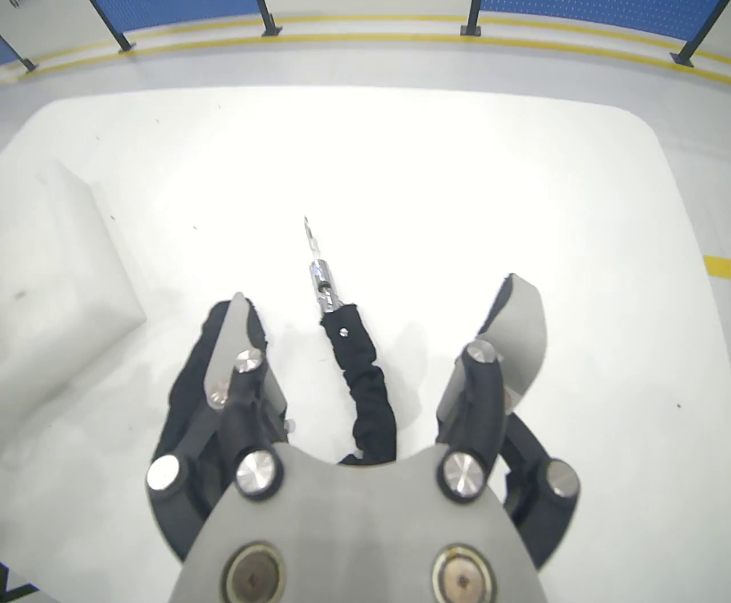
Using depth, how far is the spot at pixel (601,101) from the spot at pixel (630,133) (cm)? ~186.9 centimetres
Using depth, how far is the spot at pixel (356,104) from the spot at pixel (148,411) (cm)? ~40.1 centimetres
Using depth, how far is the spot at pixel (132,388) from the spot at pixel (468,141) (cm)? ~41.6 centimetres
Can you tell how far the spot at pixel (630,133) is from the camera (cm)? 28.7 centimetres from the camera.
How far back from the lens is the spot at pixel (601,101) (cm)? 148.9 centimetres.
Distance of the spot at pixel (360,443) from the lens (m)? Close to 0.190 metres.
